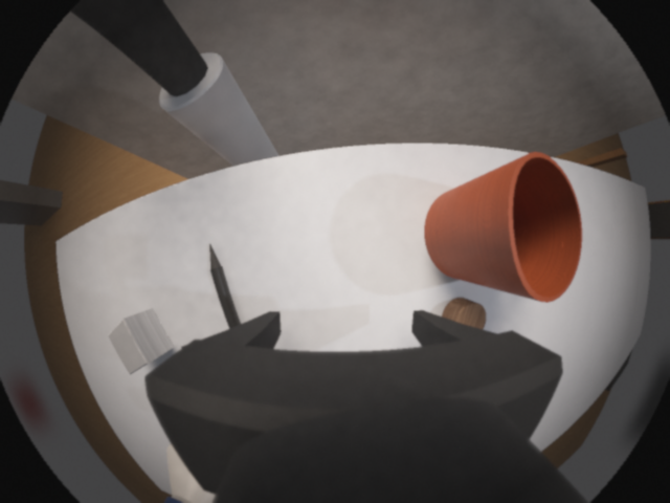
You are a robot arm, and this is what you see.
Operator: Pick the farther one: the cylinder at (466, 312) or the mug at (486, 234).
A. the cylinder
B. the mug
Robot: A. the cylinder
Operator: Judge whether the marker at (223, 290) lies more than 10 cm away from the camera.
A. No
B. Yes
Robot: B. Yes
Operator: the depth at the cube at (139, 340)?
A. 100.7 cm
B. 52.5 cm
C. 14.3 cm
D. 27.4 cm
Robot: C. 14.3 cm
